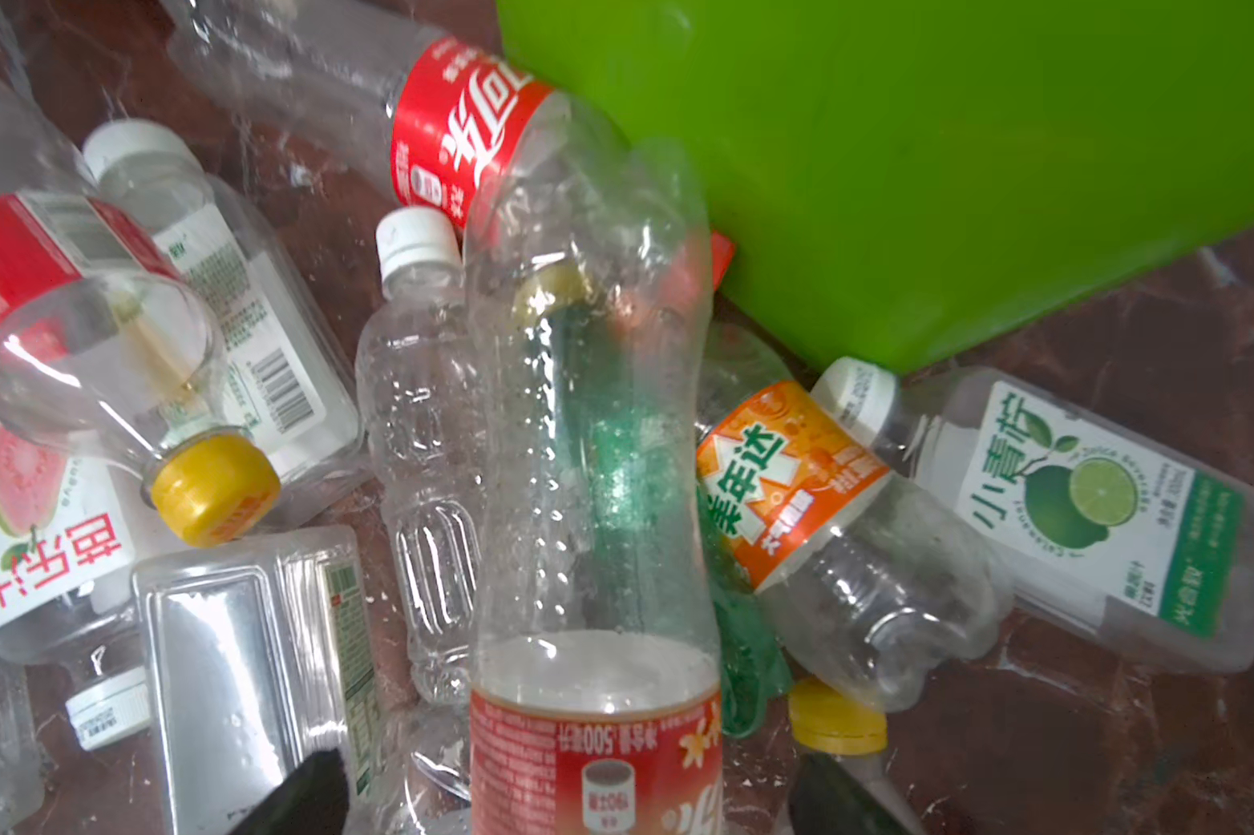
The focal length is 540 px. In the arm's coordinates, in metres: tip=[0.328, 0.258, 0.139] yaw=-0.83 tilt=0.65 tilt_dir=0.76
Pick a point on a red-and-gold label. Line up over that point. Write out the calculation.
Red-and-gold label: at (598, 809)
Where the gripper would land: (556, 751)
Gap right in the picture: about 0.008 m
Gap up in the picture: about -0.010 m
Picture right, in the arm's axes = (cos(yaw), sin(yaw)) = (cos(-0.83), sin(-0.83)) = (0.675, -0.738)
Picture up, in the arm's axes = (-sin(yaw), cos(yaw)) = (0.738, 0.675)
Move = gap right * picture right + gap up * picture up = 0.008 * (0.675, -0.738) + (-0.010) * (0.738, 0.675) = (-0.002, -0.013) m
New position = tip + move = (0.328, 0.258) + (-0.002, -0.013) = (0.326, 0.245) m
Length of the move = sqrt((-0.002)^2 + (-0.013)^2) = 0.013 m
Lined up before the move (within 0.02 m)? 0.013 < 0.02, so yes
